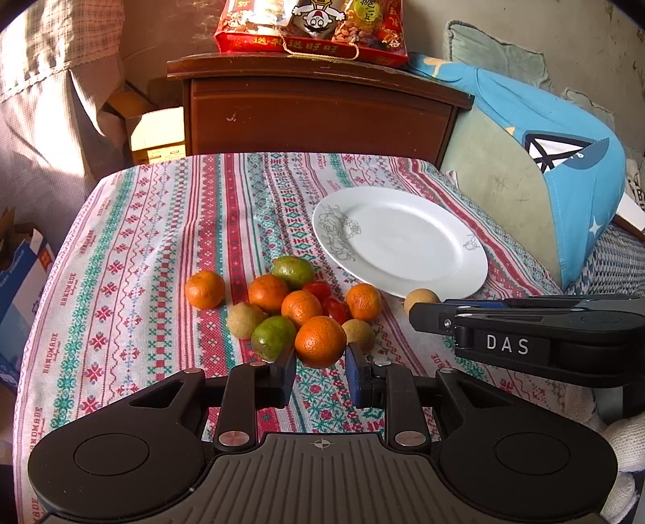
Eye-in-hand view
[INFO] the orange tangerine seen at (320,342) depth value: 5.6 in.
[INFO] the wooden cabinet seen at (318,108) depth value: 15.9 in.
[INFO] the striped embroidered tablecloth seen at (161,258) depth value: 10.0 in.
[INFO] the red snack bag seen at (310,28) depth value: 17.5 in.
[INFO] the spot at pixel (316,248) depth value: 12.0 in.
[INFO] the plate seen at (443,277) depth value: 11.5 in.
